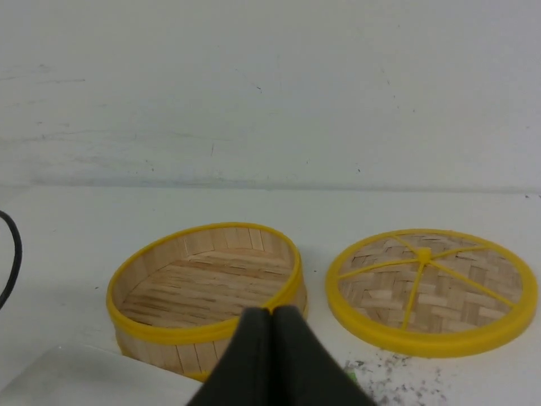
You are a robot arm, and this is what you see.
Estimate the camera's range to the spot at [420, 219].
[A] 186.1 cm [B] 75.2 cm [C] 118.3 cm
[B] 75.2 cm
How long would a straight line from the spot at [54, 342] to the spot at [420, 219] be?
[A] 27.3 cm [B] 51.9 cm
[B] 51.9 cm
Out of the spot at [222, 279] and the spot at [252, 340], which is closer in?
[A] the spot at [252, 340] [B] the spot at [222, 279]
[A] the spot at [252, 340]
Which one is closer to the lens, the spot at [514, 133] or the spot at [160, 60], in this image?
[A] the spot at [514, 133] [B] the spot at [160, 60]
[A] the spot at [514, 133]
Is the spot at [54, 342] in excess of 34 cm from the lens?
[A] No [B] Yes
[B] Yes
